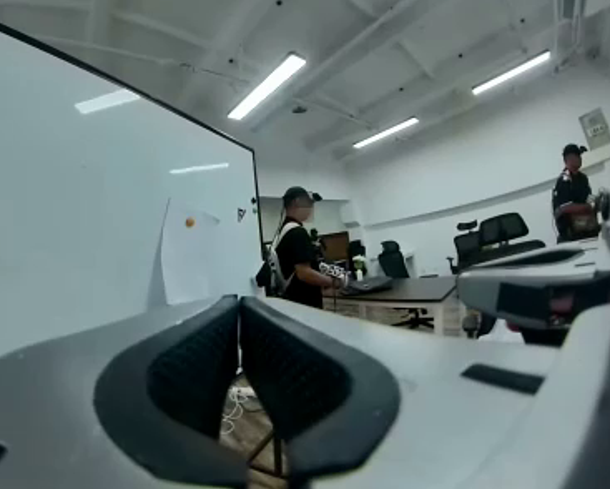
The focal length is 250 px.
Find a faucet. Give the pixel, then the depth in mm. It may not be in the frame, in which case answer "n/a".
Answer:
n/a
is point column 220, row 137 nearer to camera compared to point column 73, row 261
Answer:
No.
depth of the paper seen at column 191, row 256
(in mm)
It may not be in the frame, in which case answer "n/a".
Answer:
728
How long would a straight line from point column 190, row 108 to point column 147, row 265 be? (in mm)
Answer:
4233
